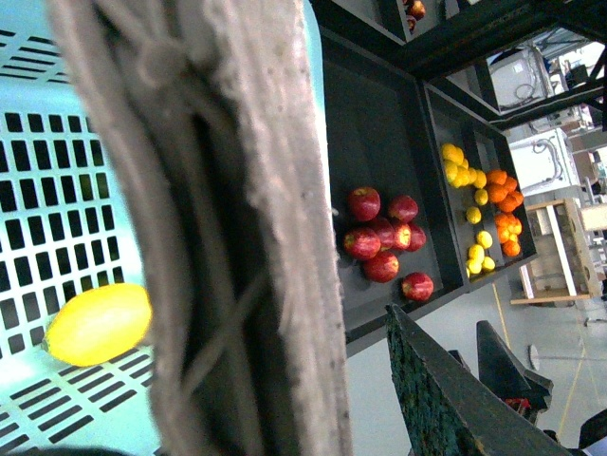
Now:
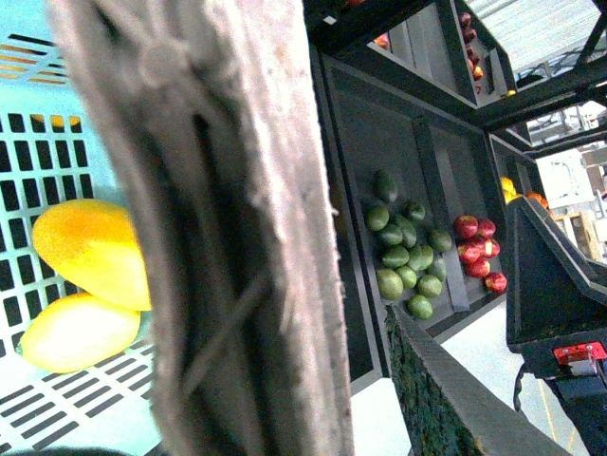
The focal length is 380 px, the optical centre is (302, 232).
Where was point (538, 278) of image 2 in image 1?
moved
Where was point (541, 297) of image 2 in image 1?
moved
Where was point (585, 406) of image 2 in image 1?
moved
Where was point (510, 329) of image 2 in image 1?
moved
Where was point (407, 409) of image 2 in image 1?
on the gripper
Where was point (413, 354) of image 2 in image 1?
on the gripper
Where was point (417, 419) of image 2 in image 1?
on the gripper
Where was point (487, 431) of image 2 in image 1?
on the gripper
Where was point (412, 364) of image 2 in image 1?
on the gripper
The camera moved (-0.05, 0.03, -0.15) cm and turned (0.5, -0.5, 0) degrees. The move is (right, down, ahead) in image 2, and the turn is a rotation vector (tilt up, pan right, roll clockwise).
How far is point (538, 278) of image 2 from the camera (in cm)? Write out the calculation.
Match in image 1: it moved, so can't triangulate
Estimated depth ≈ 20.9 cm
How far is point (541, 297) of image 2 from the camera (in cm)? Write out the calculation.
Match in image 1: it moved, so can't triangulate
Estimated depth ≈ 20.7 cm
